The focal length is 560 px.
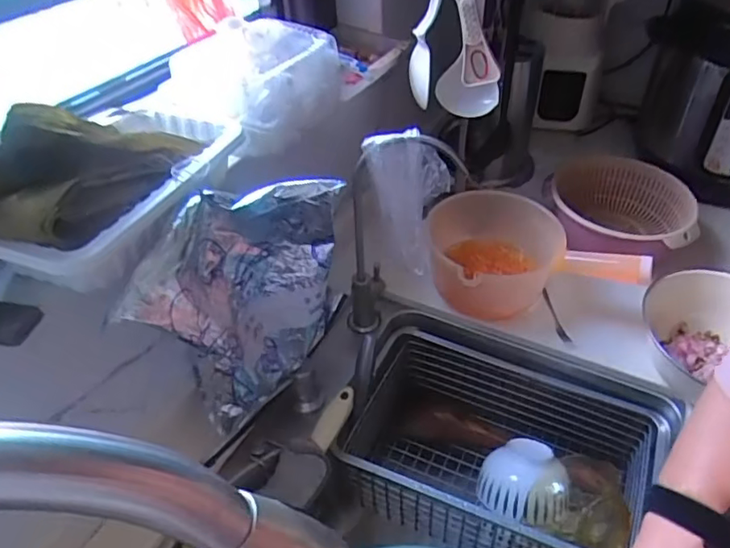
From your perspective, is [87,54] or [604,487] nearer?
[604,487]

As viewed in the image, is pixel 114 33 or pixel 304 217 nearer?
pixel 304 217

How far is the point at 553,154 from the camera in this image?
3.500 ft

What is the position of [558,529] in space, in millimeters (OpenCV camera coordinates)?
(223, 295, 621)

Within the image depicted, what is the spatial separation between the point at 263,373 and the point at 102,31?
482 millimetres

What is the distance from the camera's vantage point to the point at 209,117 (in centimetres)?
56.7

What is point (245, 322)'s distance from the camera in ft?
1.904

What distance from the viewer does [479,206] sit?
79.1 centimetres

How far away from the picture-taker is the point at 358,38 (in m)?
0.801

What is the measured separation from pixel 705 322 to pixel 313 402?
0.517m

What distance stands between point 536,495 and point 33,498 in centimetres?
56.7

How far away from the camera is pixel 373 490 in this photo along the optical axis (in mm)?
723

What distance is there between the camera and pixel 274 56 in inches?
22.76

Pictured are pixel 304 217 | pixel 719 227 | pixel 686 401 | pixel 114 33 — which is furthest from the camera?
pixel 719 227

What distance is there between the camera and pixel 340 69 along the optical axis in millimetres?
650

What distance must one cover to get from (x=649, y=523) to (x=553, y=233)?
1.582 ft

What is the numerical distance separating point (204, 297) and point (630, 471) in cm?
58.9

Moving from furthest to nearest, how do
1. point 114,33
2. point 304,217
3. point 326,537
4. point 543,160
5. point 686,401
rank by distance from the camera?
point 543,160 → point 114,33 → point 686,401 → point 304,217 → point 326,537

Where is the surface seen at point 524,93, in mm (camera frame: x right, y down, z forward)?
(269, -303, 915)

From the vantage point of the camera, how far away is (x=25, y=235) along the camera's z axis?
408mm

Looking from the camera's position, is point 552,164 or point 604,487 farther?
point 552,164

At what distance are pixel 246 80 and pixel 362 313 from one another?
0.358 meters

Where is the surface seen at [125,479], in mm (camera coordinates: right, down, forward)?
(-83, 72, 209)
